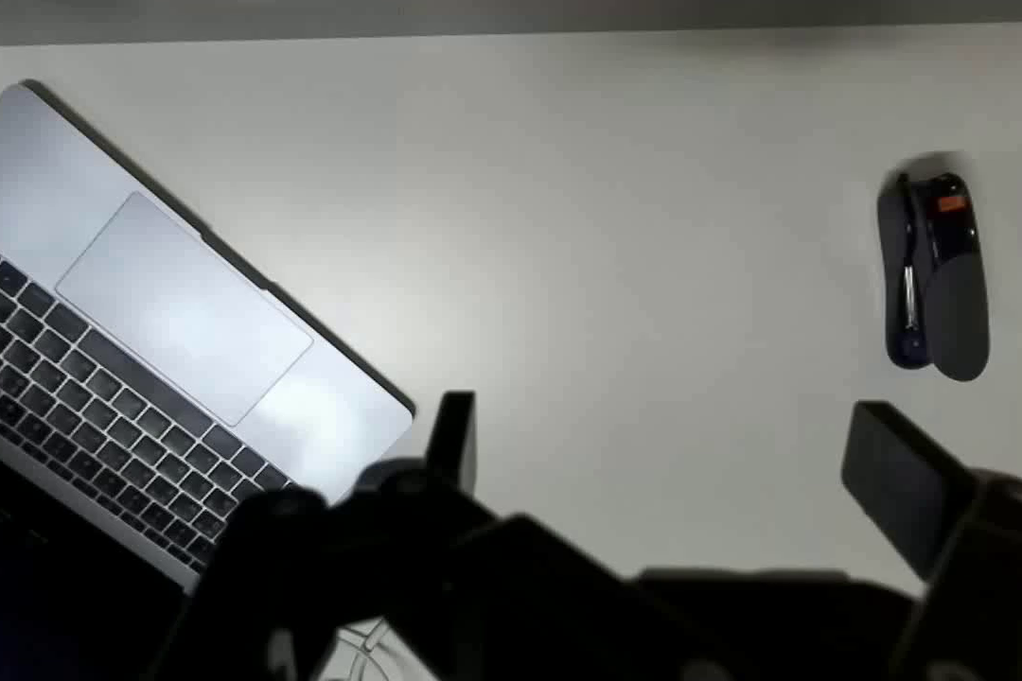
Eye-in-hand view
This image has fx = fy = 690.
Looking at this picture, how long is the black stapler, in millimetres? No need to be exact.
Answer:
137
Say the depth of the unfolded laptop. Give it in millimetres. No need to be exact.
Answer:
435
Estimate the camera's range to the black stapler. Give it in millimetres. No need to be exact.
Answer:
411
